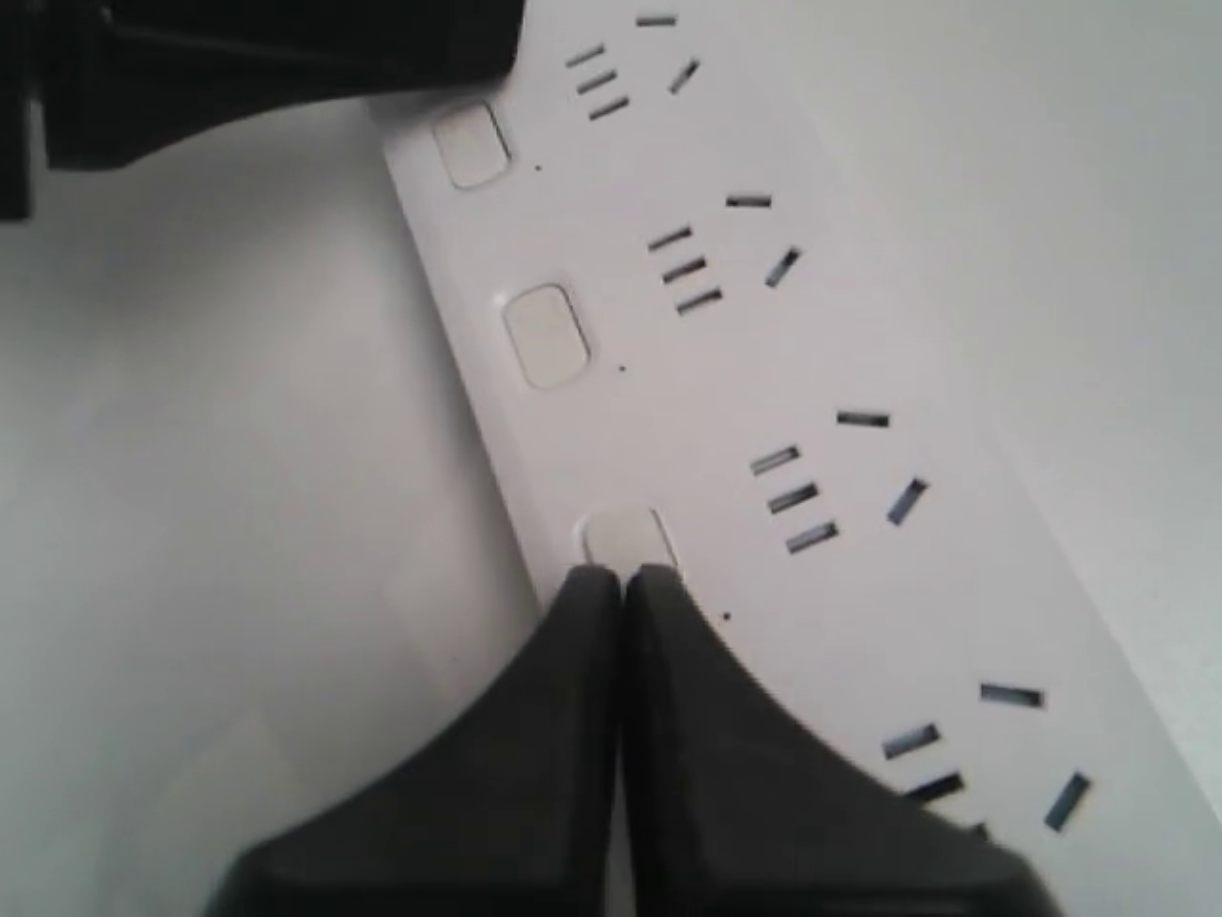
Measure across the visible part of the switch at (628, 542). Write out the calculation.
Physical size ≈ 1.2 cm
Edge pixels: (585, 555), (662, 532)
Size in pixels = √((662 − 585)² + (555 − 532)²) = 80 px
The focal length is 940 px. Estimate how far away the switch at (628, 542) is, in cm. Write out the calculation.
Distance = focal length × physical size ÷ size in pixels = 940 × 1.2 ÷ 80 = 14.1 cm
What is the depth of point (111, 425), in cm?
19.9
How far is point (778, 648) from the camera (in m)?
0.13
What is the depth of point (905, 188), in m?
0.18
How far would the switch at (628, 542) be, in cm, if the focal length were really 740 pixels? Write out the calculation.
Distance = focal length × physical size ÷ size in pixels = 740 × 1.2 ÷ 80 = 11.1 cm
